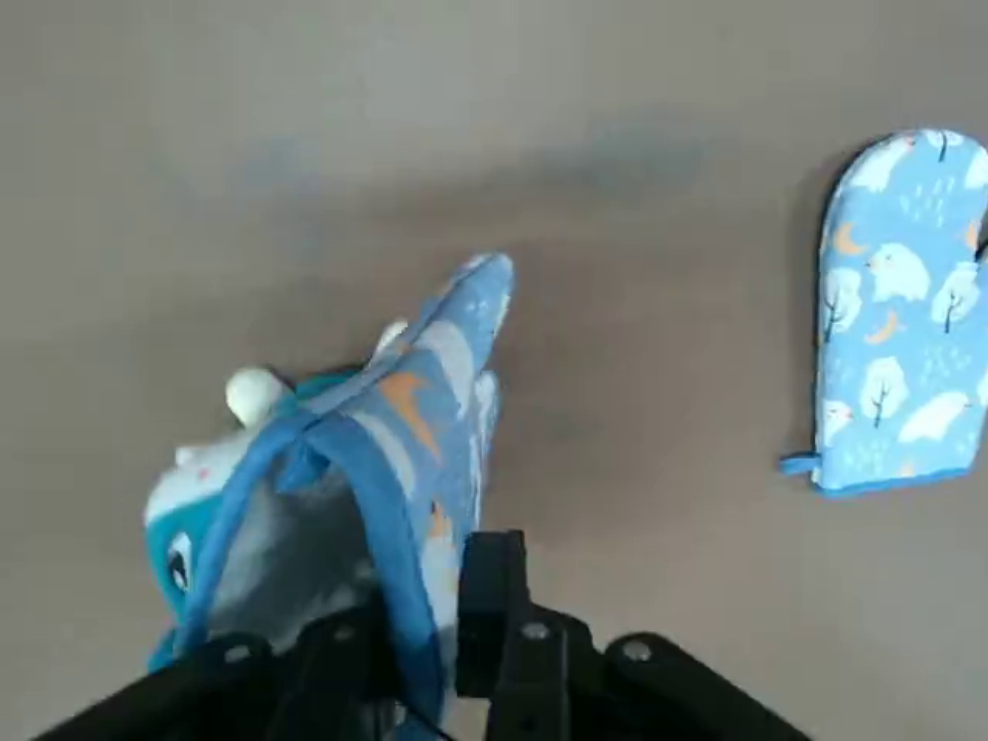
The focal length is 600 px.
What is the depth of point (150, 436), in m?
0.406
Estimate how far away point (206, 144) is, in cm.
34.1
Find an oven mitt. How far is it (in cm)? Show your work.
Position in the image: (903, 301)
Opposite edges: (874, 490), (937, 129)
Apparent size = sqrt((937 - 874)^2 + (490 - 129)^2) = 366 px
Actual size: about 26.1 cm
Depth = focal length * actual size / apparent size = 600 * 26.1 / 366 = 42.8 cm
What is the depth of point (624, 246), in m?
0.388
